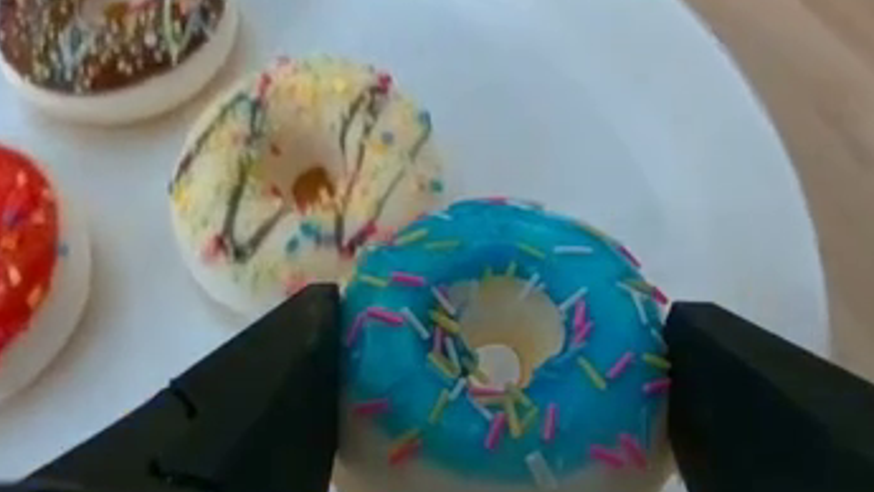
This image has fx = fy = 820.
Input: From the camera's view, is it untrue that the small blue donut at (538, 432) is not to the right of the tiny brown donut at (115, 8)?
Output: Yes.
Input: Which direction, left or right, must x grow across the image so that the small blue donut at (538, 432) gets a smaller x than the tiny brown donut at (115, 8)?
Output: Left.
Input: Viewing this photo on a small screen that starts at the top and scrolls down, which of the small blue donut at (538, 432) or the tiny brown donut at (115, 8) comes into view first?
Output: The tiny brown donut.
Input: If an ultrasonic sensor beside the lens pinged both, which echo would return last: the small blue donut at (538, 432) or the tiny brown donut at (115, 8)?
Output: The tiny brown donut.
Input: If the camera fired its flash, would the small blue donut at (538, 432) catch less of that light than the tiny brown donut at (115, 8)?
Output: No.
